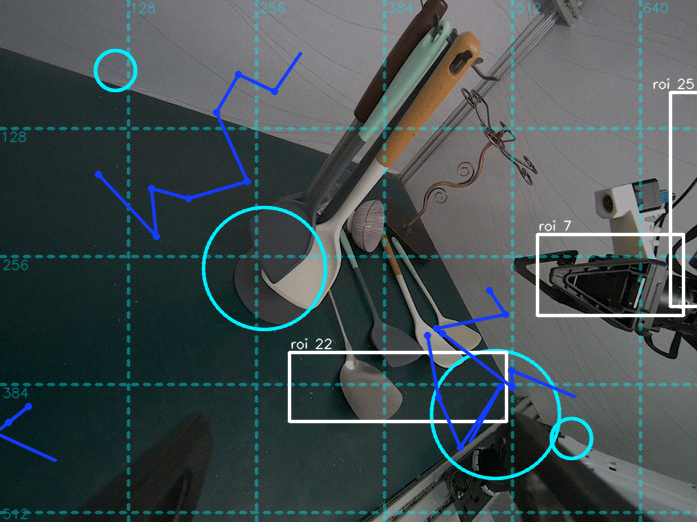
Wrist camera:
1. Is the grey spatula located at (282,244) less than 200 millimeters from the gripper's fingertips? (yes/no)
no
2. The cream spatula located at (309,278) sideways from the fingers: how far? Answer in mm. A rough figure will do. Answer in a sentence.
I'd say 62 millimeters left.
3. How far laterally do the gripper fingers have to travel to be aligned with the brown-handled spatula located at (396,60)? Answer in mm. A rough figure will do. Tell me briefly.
Something like 36 millimeters right.
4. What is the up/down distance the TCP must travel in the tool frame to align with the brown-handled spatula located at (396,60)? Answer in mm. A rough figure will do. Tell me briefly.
Looks like 114 millimeters up.
